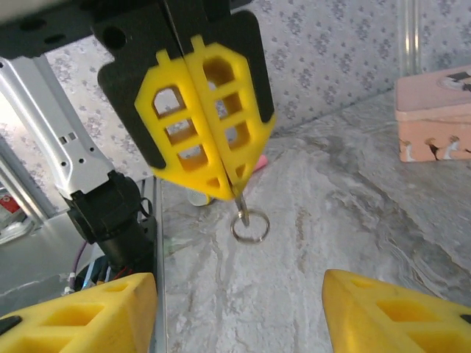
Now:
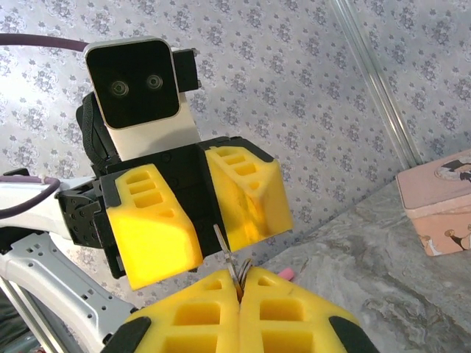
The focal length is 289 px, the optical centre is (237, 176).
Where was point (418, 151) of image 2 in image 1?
[422, 65]
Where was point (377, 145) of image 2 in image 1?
[383, 50]
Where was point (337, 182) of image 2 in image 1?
[330, 83]
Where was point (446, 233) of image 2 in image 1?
[426, 141]
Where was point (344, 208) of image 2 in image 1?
[330, 111]
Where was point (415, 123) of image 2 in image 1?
[432, 31]
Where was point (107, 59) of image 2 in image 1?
moved
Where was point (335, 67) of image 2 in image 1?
out of view
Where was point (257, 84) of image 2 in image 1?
out of view
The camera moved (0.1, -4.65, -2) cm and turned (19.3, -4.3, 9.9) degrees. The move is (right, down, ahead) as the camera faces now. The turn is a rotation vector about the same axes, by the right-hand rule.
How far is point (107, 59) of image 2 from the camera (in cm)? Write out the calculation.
Match in image 1: it moved, so can't triangulate
Depth ≈ 13.8 cm
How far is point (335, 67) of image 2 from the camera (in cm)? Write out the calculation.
Match in image 1: out of view, so can't triangulate
Depth ≈ 77.2 cm
